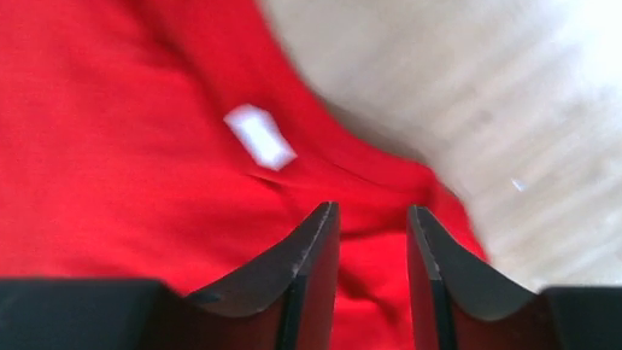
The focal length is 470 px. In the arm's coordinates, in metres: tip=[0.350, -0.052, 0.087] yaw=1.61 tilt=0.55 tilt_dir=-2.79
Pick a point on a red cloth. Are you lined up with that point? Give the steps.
Red cloth: pixel (131, 38)
Where the gripper would land: (402, 143)
Error right in the image ≈ -0.123 m
Error up in the image ≈ 0.045 m
Image right, in the arm's axes = (cos(yaw), sin(yaw)) = (cos(1.61), sin(1.61)) = (-0.039, 0.999)
Image up, in the arm's axes = (-sin(yaw), cos(yaw)) = (-0.999, -0.039)
Move = error right · image right + error up · image up = -0.123 · (-0.039, 0.999) + 0.045 · (-0.999, -0.039) = (-0.040, -0.125) m
Goal = tip + move = (0.350, -0.052) + (-0.040, -0.125) = (0.310, -0.177) m
Length of the move = √((-0.040)² + (-0.125)²) = 0.131 m
Lined up (within 0.02 m)? 0.131 ≥ 0.02, so no
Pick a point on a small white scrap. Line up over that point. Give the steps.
Small white scrap: pixel (250, 122)
Where the gripper would land: (402, 143)
Error right in the image ≈ -0.072 m
Error up in the image ≈ 0.007 m
Image right, in the arm's axes = (cos(yaw), sin(yaw)) = (cos(1.61), sin(1.61)) = (-0.039, 0.999)
Image up, in the arm's axes = (-sin(yaw), cos(yaw)) = (-0.999, -0.039)
Move = error right · image right + error up · image up = -0.072 · (-0.039, 0.999) + 0.007 · (-0.999, -0.039) = (-0.004, -0.072) m
Goal = tip + move = (0.350, -0.052) + (-0.004, -0.072) = (0.346, -0.124) m
Length of the move = √((-0.004)² + (-0.072)²) = 0.072 m
Lined up already (within 0.02 m)? 0.072 ≥ 0.02, so no
